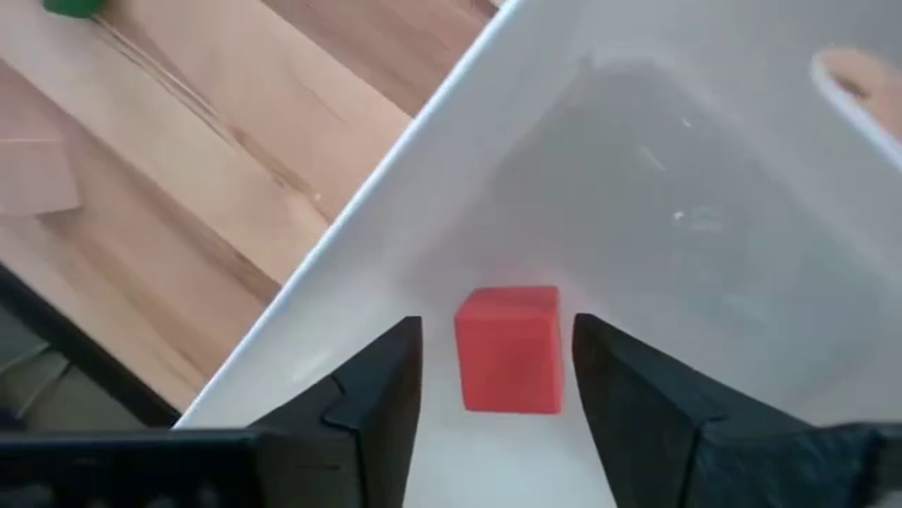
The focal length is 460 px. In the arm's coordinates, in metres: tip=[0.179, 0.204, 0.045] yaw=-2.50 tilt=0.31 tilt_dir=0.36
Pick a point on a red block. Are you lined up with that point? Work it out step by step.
Red block: pixel (505, 319)
Going straight down, the gripper lands at: (513, 316)
Offset right in the image: about -0.003 m
Offset up in the image: about -0.002 m
Image right, in the arm's axes = (cos(yaw), sin(yaw)) = (cos(-2.50), sin(-2.50)) = (-0.801, -0.598)
Image up, in the arm's axes = (-sin(yaw), cos(yaw)) = (0.598, -0.801)
Move = offset right * image right + offset up * image up = -0.003 * (-0.801, -0.598) + (-0.002) * (0.598, -0.801) = (0.001, 0.003) m
Target = tip + move = (0.179, 0.204) + (0.001, 0.003) = (0.180, 0.207) m
Distance to move = sqrt(0.001^2 + 0.003^2) = 0.003 m
Lined up (within 0.02 m)? 0.003 < 0.02, so yes
